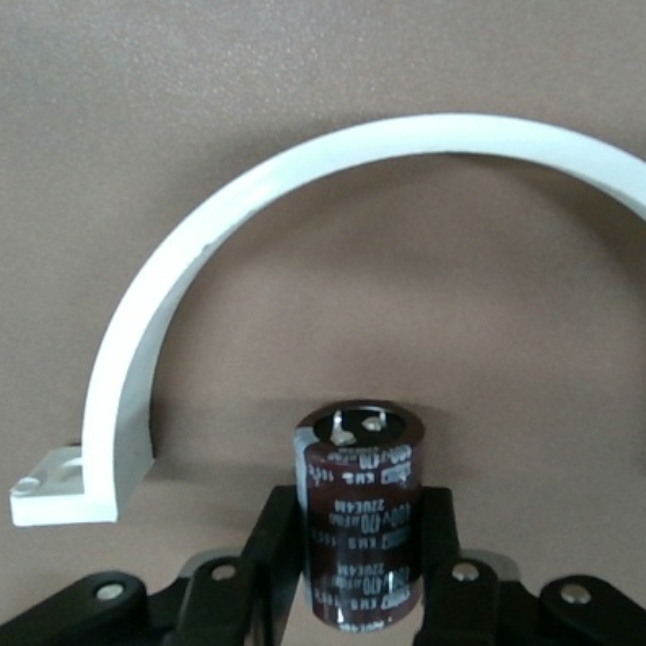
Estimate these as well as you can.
[INFO] spatial distance the electrolytic capacitor at (x=357, y=505) to the white half-round clamp at (x=441, y=139): 7.7 centimetres
[INFO] grip width for the electrolytic capacitor: 2.6 centimetres
[INFO] the electrolytic capacitor major axis length: 5.2 centimetres
[INFO] the electrolytic capacitor distance to camera: 13.4 centimetres
